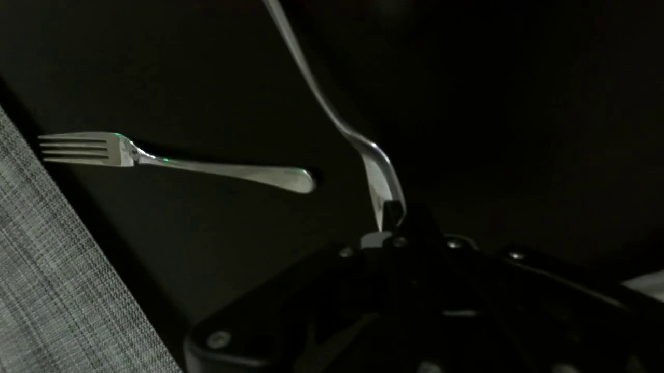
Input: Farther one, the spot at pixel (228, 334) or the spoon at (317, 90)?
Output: spoon at (317, 90)
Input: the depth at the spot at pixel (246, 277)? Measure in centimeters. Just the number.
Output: 25.5
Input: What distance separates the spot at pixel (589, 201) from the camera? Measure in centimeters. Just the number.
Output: 17.8
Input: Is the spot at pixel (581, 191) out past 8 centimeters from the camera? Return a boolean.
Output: true
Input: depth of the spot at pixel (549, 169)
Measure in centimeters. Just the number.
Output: 17.8
